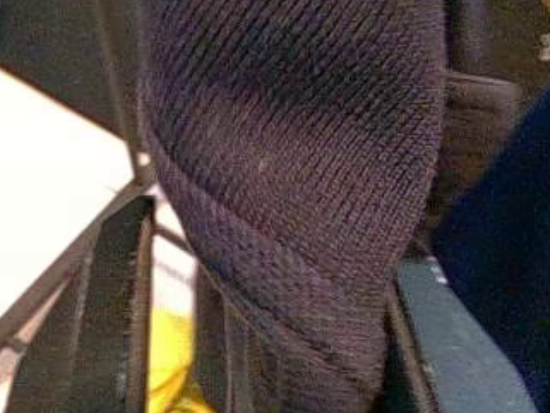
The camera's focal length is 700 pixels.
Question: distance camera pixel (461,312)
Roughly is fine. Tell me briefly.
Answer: From the viewpoint of this photo, pixel (461,312) is 0.08 m away.

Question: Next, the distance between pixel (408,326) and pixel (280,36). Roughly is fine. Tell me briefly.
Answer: The 3D distance between pixel (408,326) and pixel (280,36) comes to 0.03 m.

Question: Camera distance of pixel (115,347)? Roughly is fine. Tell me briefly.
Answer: In camera coordinates, pixel (115,347) has a depth of 0.07 m.

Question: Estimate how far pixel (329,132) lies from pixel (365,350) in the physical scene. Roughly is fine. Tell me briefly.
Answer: Straight-line distance, pixel (365,350) to pixel (329,132): 0.02 m.

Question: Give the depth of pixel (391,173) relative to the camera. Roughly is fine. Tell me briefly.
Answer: Pixel (391,173) is at a depth of 0.07 m.

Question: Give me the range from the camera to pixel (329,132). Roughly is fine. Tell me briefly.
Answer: The camera sees pixel (329,132) at a depth of 0.07 m.

